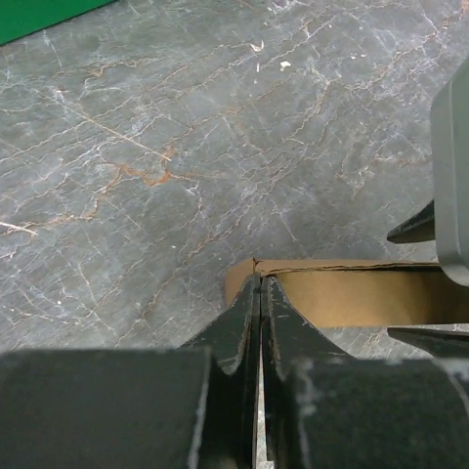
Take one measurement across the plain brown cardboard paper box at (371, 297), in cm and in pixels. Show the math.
Physical size ≈ 2.8 cm
Endpoints: (371, 260), (371, 325)
Size in the image = 325 - 260 = 65 px
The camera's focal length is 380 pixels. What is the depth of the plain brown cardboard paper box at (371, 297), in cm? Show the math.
Distance = focal length * physical size / size in the image = 380 * 2.8 / 65 = 16.4 cm
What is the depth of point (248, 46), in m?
0.289
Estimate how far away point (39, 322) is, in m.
0.202
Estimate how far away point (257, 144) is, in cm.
26.9
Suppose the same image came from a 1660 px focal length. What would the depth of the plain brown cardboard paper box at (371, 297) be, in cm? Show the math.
Distance = focal length * physical size / size in the image = 1660 * 2.8 / 65 = 71.5 cm
